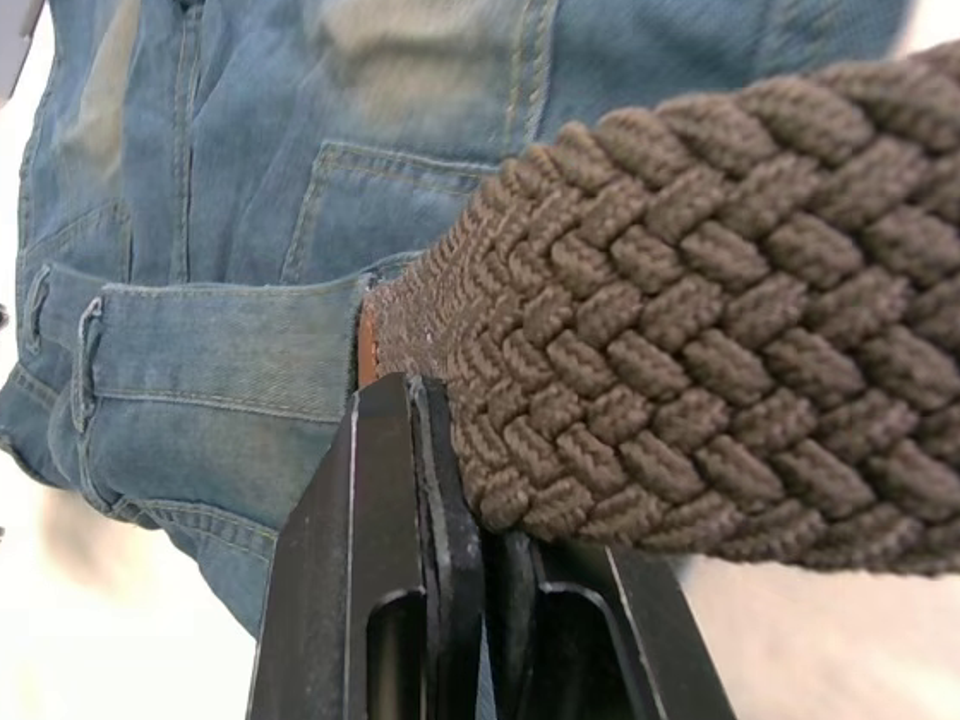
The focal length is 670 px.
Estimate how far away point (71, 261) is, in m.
0.340
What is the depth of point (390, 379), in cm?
8.1
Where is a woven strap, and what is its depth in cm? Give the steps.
Location: (690, 319)
Opposite edges: (663, 107), (663, 551)
Size in the image = 551 − 107 = 444 px
Actual size ≈ 3.8 cm
Depth = focal length × actual size ÷ size in the image = 670 × 3.8 ÷ 444 = 5.7 cm
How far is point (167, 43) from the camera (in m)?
0.296
